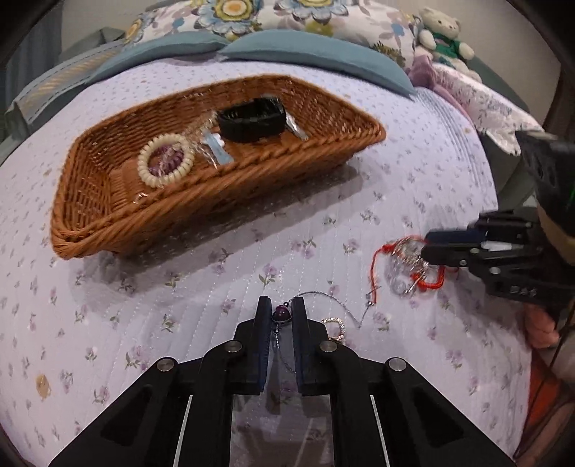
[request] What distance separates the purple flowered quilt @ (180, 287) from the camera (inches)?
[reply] around 5.2 in
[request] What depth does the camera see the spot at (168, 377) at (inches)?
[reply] around 2.2 in
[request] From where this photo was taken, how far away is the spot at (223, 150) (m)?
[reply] around 0.185 m
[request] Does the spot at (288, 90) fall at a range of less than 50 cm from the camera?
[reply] yep
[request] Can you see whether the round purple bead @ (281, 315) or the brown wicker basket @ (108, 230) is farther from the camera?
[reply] the round purple bead
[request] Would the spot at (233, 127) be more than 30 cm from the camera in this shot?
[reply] nope
